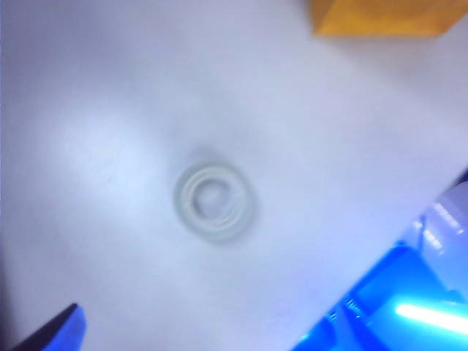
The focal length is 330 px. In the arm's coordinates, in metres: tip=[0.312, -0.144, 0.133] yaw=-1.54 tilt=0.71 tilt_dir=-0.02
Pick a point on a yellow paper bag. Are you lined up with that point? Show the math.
Yellow paper bag: pixel (337, 17)
Where the gripper would land, going straight down: (215, 275)
Offset right in the image: about 0.071 m
Offset up in the image: about 0.160 m
Image right, in the arm's axes = (cos(yaw), sin(yaw)) = (cos(-1.54), sin(-1.54)) = (0.031, -1.000)
Image up, in the arm's axes = (-sin(yaw), cos(yaw)) = (1.000, 0.031)
Move = offset right * image right + offset up * image up = 0.071 * (0.031, -1.000) + 0.160 * (1.000, 0.031) = (0.162, -0.066) m
Goal = tip + move = (0.312, -0.144) + (0.162, -0.066) = (0.474, -0.210) m
Distance to move = sqrt(0.162^2 + (-0.066)^2) = 0.175 m
Lined up (within 0.02 m)? 0.175 >= 0.02, so no
